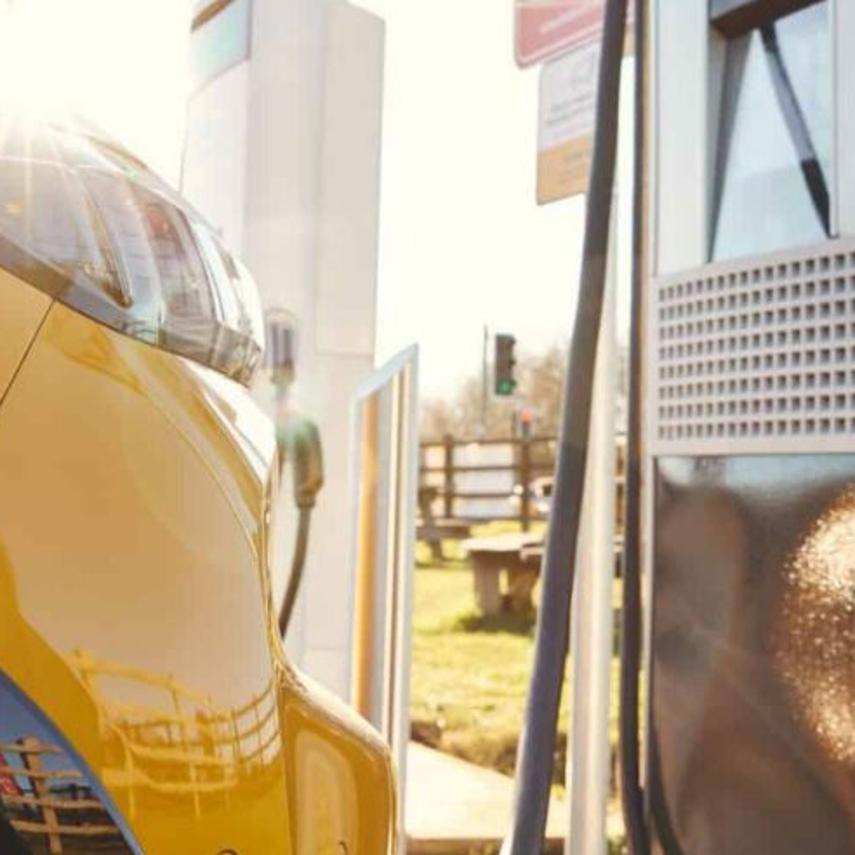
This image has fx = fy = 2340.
Which lies at the greater depth: the spot at column 782, row 270 or the black charging cable seen at column 304, row 499? Reply in plain English. -> The black charging cable seen at column 304, row 499 is the more distant one.
whats closer to the camera the metal pole seen at column 598, row 612 or the spot at column 824, row 774
Reply in plain English. -> The spot at column 824, row 774, I think.
Which is closer to the camera if you compare the spot at column 99, row 598 and the black rubber cable seen at column 296, row 569? Reply in plain English. -> The spot at column 99, row 598 is nearer.
Give me the range from the camera to the spot at column 682, row 120. Roughly is fine. Reply in plain English. -> I'd estimate 316 cm.
